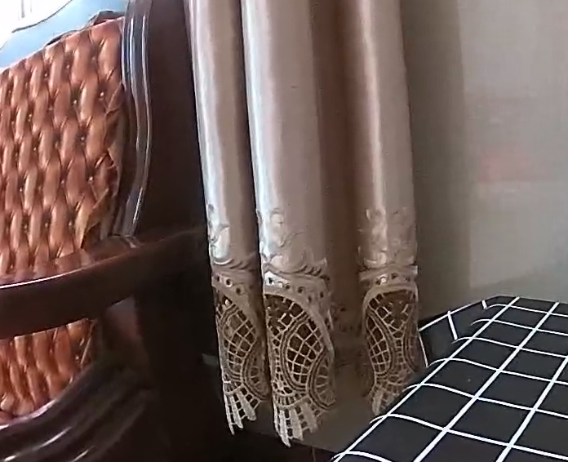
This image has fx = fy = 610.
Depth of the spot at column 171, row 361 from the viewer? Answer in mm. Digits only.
655
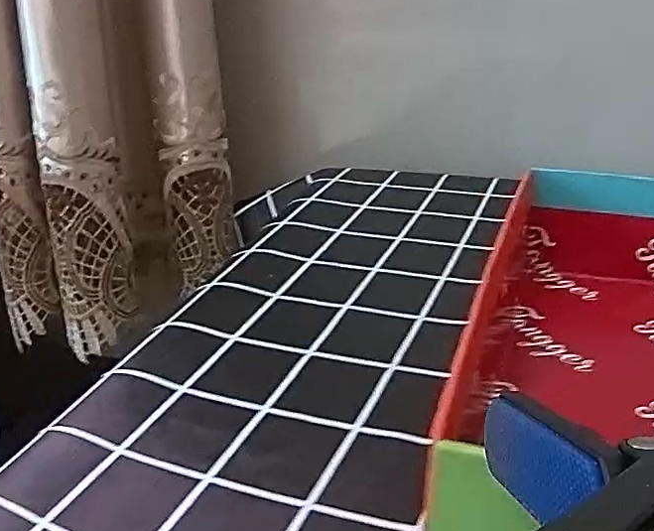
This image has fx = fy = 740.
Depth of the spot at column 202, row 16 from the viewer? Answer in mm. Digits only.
571
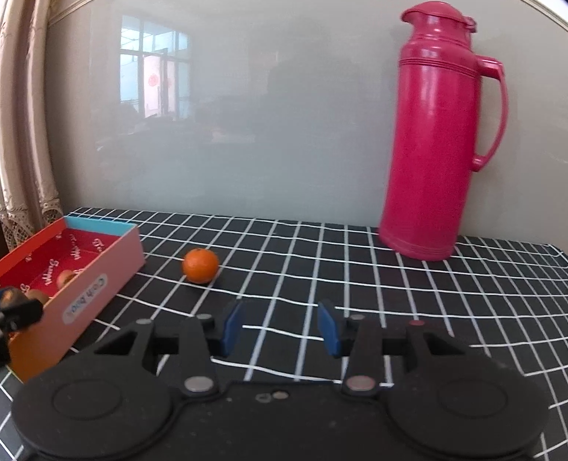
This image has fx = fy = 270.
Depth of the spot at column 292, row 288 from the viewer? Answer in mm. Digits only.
313
